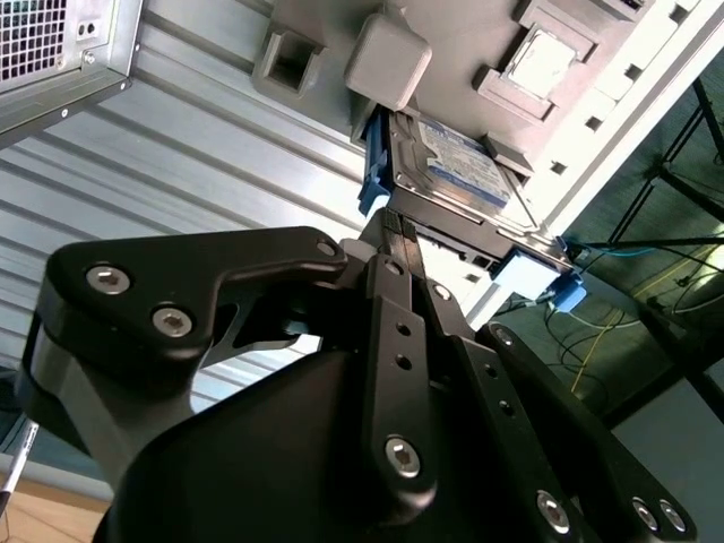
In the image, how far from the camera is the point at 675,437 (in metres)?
1.511

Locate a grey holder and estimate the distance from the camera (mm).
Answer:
(385, 58), 178 mm

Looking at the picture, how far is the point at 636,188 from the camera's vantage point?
1.236 meters

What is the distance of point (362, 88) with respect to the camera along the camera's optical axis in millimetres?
185

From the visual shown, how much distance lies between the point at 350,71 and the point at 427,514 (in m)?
0.166

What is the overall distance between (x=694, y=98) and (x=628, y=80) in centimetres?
105.1

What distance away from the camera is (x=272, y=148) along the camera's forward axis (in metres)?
0.350

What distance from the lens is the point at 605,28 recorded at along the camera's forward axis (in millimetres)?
290

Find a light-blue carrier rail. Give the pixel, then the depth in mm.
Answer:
(372, 170), 212 mm

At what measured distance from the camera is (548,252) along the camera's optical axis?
0.219 meters

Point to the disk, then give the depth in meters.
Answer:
(458, 158), 0.269 meters

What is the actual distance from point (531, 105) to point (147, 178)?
0.991ft

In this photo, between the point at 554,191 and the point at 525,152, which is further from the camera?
the point at 554,191

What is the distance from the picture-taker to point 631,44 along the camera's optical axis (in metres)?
0.304

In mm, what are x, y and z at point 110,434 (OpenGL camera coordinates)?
(-37, -25, -66)

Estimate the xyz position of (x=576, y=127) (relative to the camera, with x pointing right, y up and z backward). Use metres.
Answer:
(0.163, 0.108, -0.336)

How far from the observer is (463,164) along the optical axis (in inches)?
10.44

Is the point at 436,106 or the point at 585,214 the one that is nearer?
the point at 436,106
